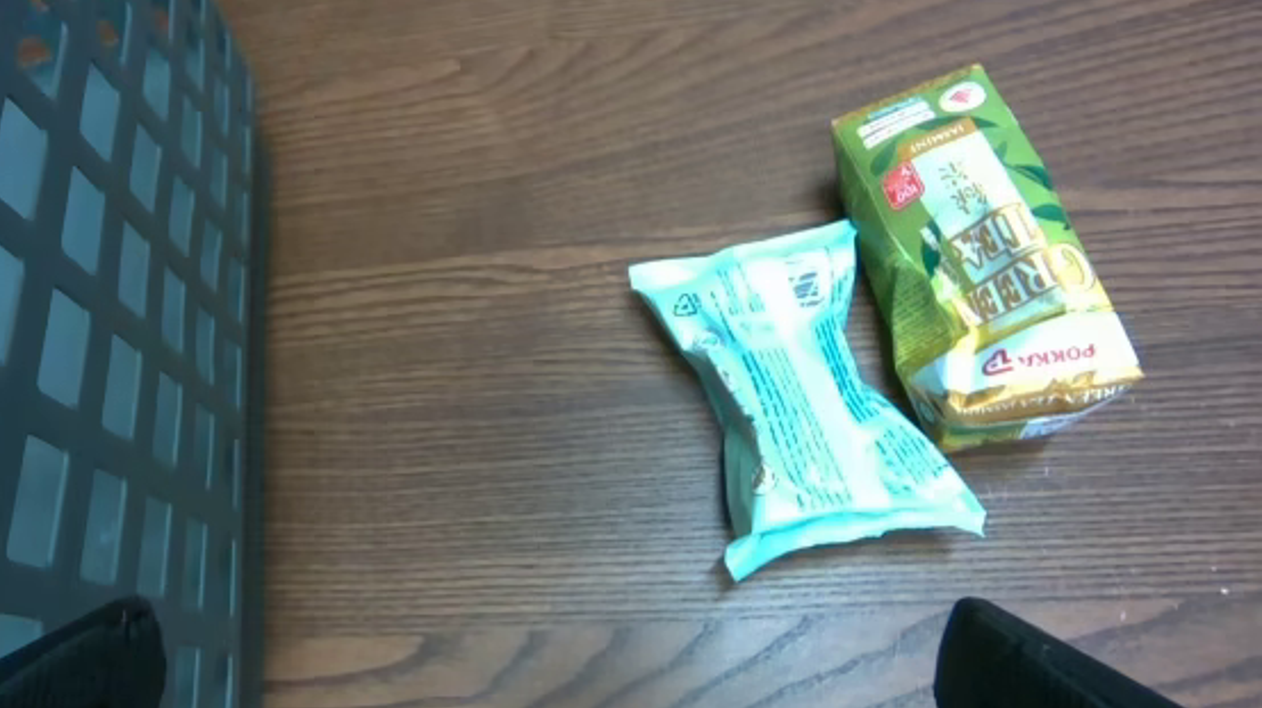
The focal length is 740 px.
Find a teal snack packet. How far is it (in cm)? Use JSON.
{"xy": [839, 476], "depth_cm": 23.5}
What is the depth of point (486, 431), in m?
0.298
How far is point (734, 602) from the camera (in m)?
0.258
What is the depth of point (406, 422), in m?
0.305
